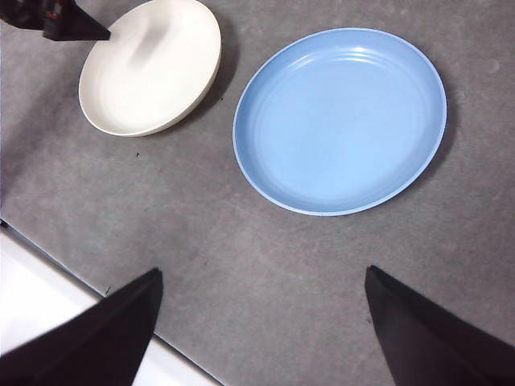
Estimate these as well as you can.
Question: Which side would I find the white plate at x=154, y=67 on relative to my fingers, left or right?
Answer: left

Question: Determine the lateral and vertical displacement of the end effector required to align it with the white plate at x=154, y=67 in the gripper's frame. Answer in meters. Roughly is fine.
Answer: 0.14 to the left, 0.05 up

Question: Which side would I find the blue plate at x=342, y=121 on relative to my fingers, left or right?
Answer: right

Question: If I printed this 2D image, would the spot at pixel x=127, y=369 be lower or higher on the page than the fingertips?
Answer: lower

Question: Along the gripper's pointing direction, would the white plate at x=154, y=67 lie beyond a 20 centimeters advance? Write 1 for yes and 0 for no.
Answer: 1

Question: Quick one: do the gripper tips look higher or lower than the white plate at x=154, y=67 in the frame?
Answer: lower

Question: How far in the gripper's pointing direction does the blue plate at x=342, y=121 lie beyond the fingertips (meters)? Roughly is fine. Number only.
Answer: 0.26

